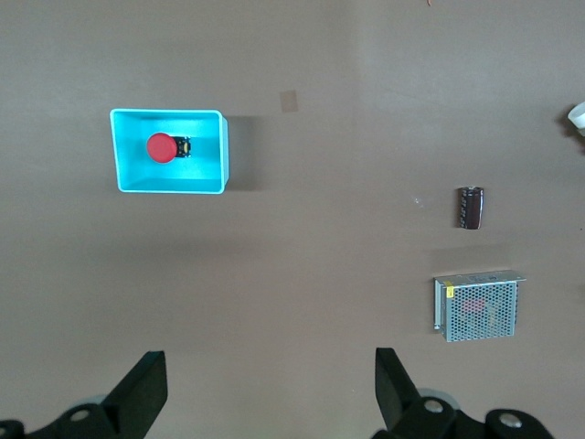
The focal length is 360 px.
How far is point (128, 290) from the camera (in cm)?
58.3
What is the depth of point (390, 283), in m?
0.578
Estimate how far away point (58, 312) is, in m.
0.593
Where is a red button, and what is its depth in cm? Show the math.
Position in the image: (161, 145)
Edges: (147, 147), (176, 147)
Size in the image = 176 − 147 = 29 px
Actual size ≈ 3.7 cm
Depth = focal length × actual size ÷ size in the image = 360 × 3.7 ÷ 29 = 45.9 cm
